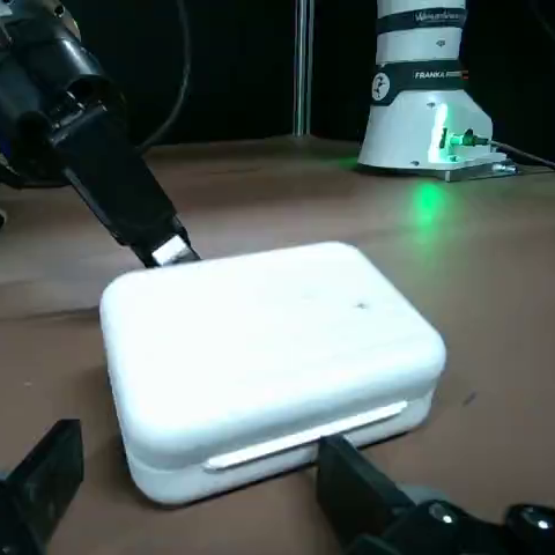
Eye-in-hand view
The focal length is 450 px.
How far is the box from where the picture was taken (cm)? ~13.9 centimetres
How wide is the box, for grasping purposes (cm)? ~10.6 centimetres
